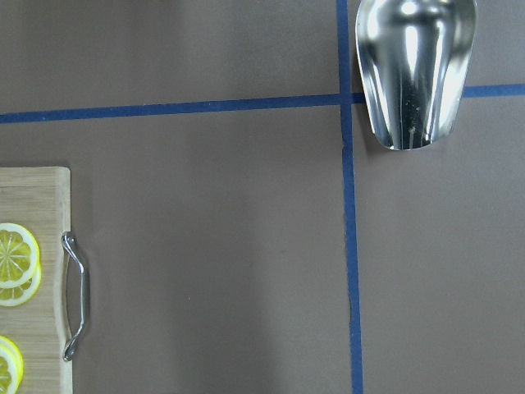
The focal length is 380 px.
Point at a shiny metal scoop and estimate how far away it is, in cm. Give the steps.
Location: (413, 71)
Edges: (360, 75), (466, 75)
Span in pixels = 466 − 360 = 106 px
Physical span ≈ 8.7 cm
Distance = focal length × physical span / span in pixels = 380 × 8.7 / 106 = 31.2 cm
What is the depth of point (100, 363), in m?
0.358
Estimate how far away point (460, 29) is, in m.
0.313
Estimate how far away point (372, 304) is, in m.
0.344
